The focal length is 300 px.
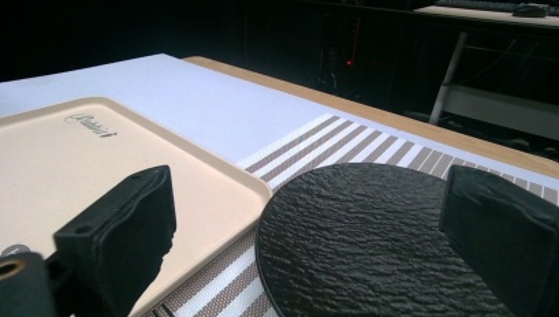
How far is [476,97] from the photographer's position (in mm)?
1490

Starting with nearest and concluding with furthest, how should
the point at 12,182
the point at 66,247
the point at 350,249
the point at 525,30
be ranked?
the point at 66,247 < the point at 350,249 < the point at 12,182 < the point at 525,30

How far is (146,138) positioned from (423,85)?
182.5cm

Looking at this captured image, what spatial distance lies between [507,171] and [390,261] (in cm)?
23.5

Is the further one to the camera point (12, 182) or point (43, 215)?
point (12, 182)

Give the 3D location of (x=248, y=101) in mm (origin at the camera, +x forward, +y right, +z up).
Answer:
(498, -53, 95)

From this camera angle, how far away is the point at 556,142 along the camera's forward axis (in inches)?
54.25

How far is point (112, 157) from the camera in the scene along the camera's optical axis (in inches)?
13.22

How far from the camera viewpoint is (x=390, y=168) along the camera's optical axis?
300 mm

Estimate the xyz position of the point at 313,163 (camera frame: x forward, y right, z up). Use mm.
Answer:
(346, 40, -5)

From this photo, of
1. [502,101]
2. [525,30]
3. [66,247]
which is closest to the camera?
[66,247]

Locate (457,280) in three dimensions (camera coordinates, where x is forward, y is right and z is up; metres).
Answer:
(0.205, 0.124, -0.085)

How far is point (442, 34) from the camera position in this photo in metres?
1.658

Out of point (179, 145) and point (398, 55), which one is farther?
point (398, 55)

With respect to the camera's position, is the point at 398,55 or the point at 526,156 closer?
the point at 526,156

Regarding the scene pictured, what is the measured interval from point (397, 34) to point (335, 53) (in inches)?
16.56

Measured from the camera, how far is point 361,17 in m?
1.198

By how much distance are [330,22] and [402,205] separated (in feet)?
6.470

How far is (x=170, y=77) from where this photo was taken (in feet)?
1.936

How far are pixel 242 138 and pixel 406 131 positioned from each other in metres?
0.243

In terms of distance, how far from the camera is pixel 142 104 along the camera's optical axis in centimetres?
47.1

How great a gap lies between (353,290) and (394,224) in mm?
78

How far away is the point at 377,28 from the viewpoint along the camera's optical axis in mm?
1886
